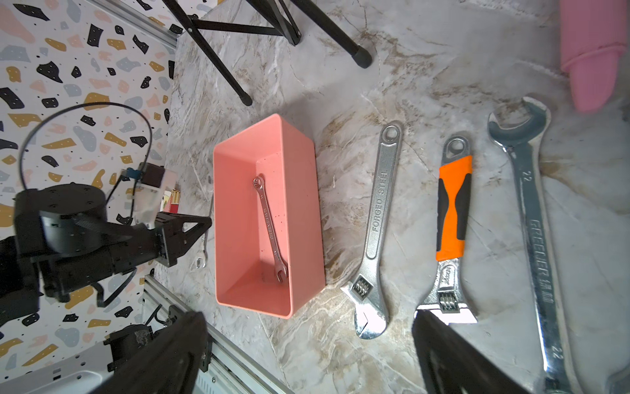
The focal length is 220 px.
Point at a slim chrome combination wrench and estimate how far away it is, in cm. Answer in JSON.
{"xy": [269, 227], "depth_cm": 38.6}
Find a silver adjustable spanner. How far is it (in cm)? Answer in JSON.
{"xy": [379, 207], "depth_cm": 27.4}
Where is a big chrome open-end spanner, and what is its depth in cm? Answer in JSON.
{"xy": [535, 219], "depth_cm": 19.4}
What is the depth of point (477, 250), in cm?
21.9
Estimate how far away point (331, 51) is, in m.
0.337
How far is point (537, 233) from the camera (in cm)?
19.3
